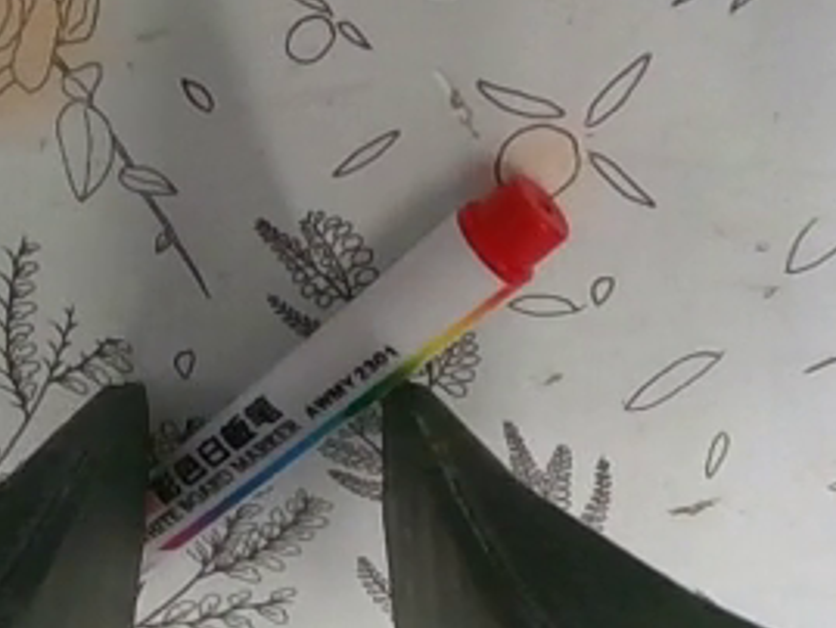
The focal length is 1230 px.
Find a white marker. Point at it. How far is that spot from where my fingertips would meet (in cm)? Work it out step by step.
Where the fingertips would meet: at (263, 407), depth ≈ 14.9 cm
White marker: at (470, 265), depth ≈ 13.2 cm
Ahead = object depth - fingertip depth = 13.2 - 14.9 = -1.7 cm
Right of the fingertips ≈ 2.3 cm
Down from the fingertips ≈ -1.7 cm
Total distance = √(ahead² + right² + down²) = √((-1.7)² + 2.3² + (-1.7)²) = 3.3 cm
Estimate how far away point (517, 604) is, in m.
0.08
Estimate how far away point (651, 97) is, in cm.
12.7
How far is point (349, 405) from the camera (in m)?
0.14
